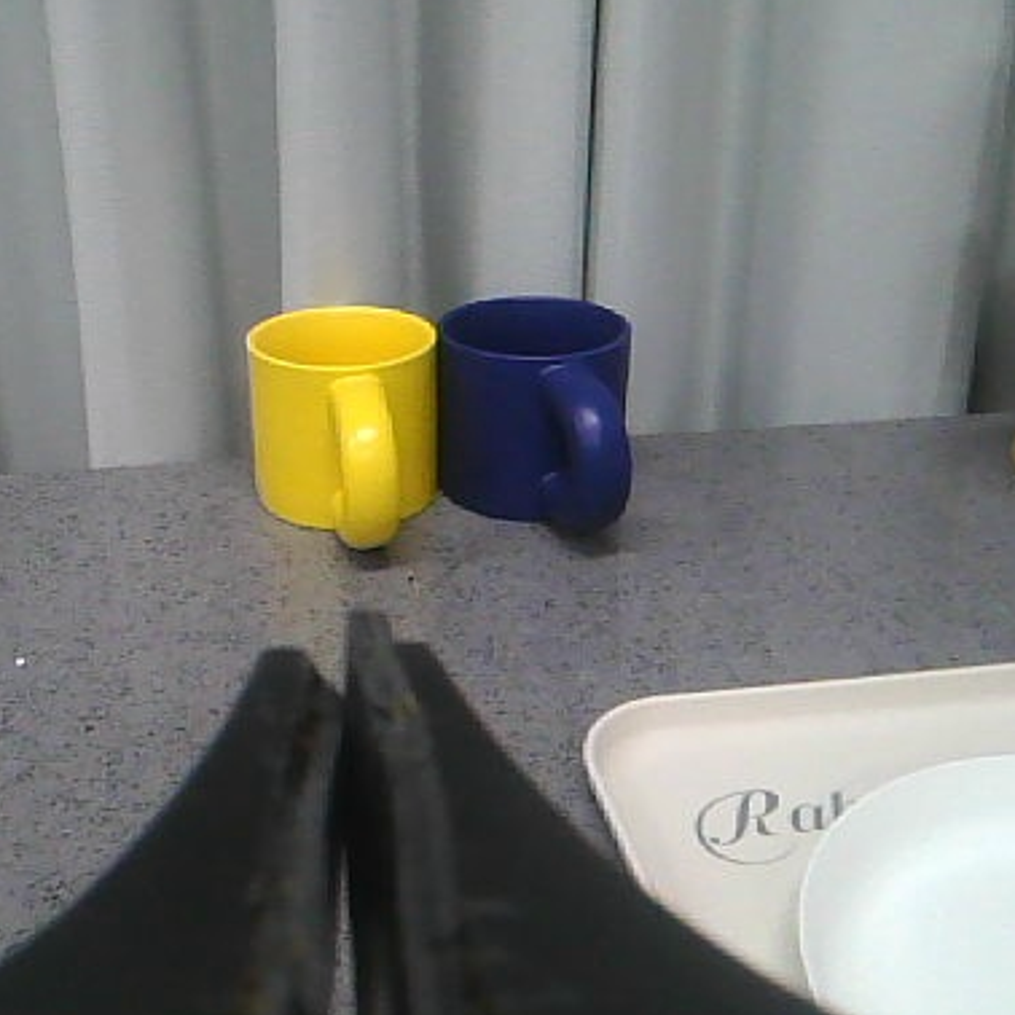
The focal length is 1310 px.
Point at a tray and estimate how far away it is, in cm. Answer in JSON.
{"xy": [720, 788], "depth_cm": 42.4}
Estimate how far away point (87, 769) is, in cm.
45.0
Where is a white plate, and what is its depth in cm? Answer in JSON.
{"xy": [1000, 903], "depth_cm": 37.4}
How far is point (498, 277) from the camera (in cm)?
65.5
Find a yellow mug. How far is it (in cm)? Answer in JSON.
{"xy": [345, 374], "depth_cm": 56.9}
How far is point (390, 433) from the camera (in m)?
0.553
